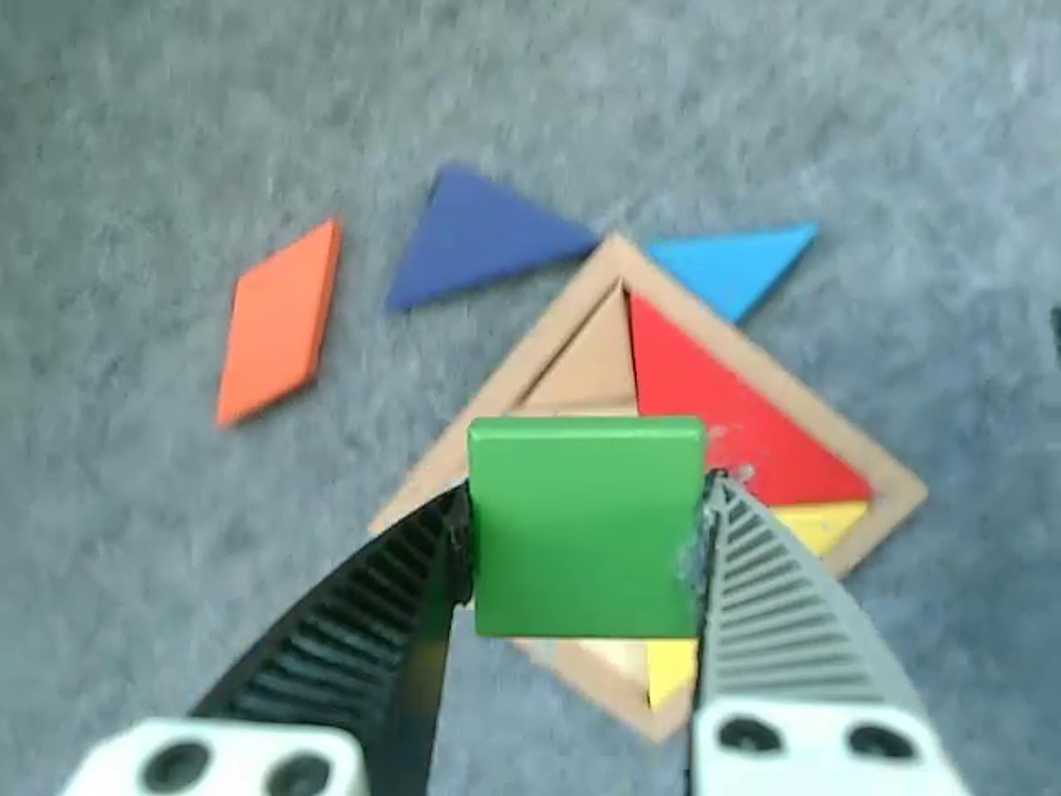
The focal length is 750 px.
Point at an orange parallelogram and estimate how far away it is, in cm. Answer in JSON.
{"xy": [279, 324], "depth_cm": 21.7}
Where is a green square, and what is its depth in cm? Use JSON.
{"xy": [584, 528], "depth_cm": 12.3}
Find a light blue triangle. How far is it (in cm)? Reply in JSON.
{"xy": [740, 264], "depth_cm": 20.3}
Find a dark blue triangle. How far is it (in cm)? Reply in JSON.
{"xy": [479, 241], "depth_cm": 20.7}
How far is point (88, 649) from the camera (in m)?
0.262
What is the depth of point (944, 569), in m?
0.230
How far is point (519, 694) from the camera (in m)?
0.253
